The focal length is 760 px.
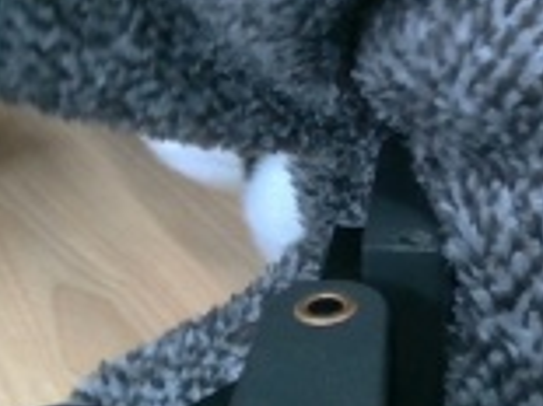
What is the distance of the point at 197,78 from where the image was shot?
9.7 cm

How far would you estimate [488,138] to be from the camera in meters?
0.075

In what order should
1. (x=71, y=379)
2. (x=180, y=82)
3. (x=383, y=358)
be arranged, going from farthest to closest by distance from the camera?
(x=71, y=379) → (x=180, y=82) → (x=383, y=358)

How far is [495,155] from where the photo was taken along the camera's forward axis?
75 mm

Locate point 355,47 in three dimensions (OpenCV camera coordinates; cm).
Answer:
(0.9, -1.7, 8.5)

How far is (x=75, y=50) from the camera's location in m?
0.094

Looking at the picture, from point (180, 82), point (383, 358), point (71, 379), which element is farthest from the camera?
point (71, 379)

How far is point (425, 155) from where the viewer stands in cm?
8.2

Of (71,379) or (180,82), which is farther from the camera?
(71,379)

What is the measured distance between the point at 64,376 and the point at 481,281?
222 mm

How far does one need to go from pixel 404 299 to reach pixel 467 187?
0.52 inches

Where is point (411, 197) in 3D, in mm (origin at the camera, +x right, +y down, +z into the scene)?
(16, -1, 85)

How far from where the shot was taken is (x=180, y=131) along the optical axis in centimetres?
10.2

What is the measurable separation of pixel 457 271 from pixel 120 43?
0.156 feet

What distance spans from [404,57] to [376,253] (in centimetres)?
2.0

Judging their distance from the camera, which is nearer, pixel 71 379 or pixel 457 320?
pixel 457 320

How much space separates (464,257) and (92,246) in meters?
0.240

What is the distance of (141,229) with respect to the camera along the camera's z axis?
0.973 ft

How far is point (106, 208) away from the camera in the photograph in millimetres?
310

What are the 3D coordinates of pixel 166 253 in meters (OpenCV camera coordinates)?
(-0.035, 0.017, 0.286)

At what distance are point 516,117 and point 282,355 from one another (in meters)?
0.032

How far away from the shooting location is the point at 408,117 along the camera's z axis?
81 mm

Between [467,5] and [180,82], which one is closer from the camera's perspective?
[467,5]
